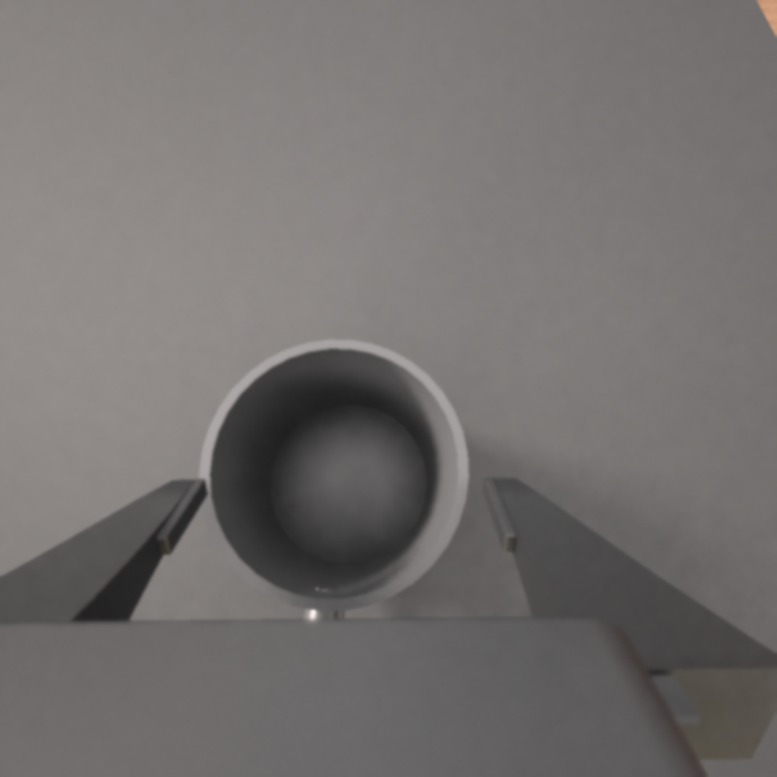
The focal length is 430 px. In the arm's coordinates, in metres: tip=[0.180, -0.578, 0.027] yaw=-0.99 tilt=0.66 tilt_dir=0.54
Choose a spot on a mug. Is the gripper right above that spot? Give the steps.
Mug: at (333, 476)
Where the gripper would land if it went straight down: (357, 495)
Offset right in the image ≈ -0.010 m
Offset up in the image ≈ 0.008 m
Image right, in the arm's axes = (cos(yaw), sin(yaw)) = (cos(-0.99), sin(-0.99)) = (0.549, -0.836)
Image up, in the arm's axes = (-sin(yaw), cos(yaw)) = (0.836, 0.549)
Move = offset right * image right + offset up * image up = -0.010 * (0.549, -0.836) + 0.008 * (0.836, 0.549) = (0.001, 0.013) m
New position = tip + move = (0.180, -0.578) + (0.001, 0.013) = (0.181, -0.565) m
Distance to move = sqrt(0.001^2 + 0.013^2) = 0.013 m
Lined up (within 0.02 m)? 0.013 < 0.02, so yes
